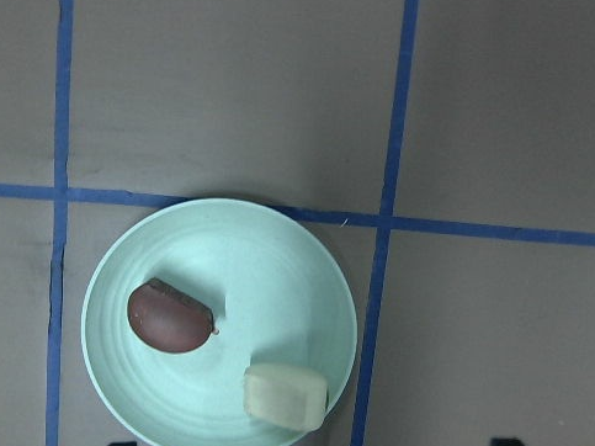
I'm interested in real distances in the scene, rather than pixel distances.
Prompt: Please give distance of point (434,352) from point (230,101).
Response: 246 millimetres

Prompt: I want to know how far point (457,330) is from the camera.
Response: 444 millimetres

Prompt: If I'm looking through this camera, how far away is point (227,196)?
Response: 423 millimetres

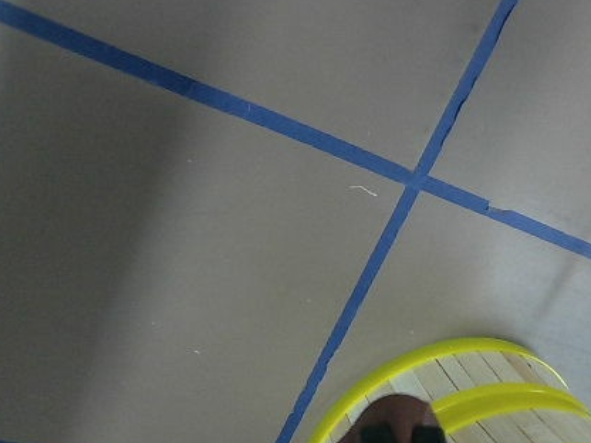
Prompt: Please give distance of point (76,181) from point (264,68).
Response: 113 millimetres

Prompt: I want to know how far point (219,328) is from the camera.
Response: 401 millimetres

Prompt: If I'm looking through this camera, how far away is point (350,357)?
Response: 430 millimetres

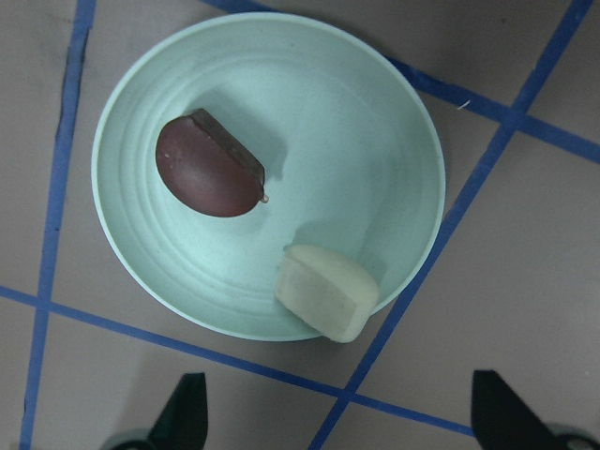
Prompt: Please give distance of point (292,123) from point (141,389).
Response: 251 millimetres

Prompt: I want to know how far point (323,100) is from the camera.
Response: 242 millimetres

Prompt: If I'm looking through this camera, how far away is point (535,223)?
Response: 274 millimetres

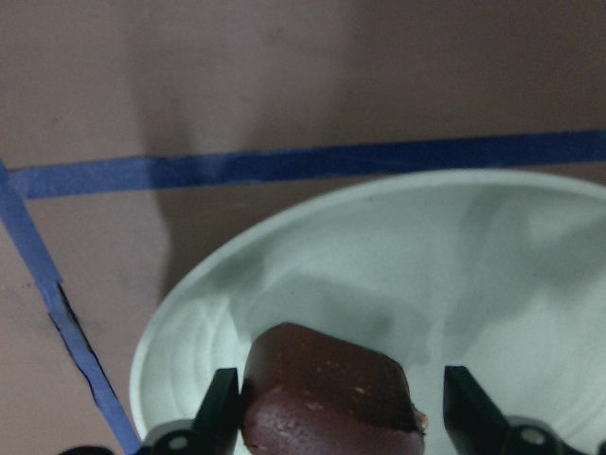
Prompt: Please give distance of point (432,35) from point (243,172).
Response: 61 millimetres

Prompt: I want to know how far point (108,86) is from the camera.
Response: 113 millimetres

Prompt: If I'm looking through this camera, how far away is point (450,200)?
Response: 120 millimetres

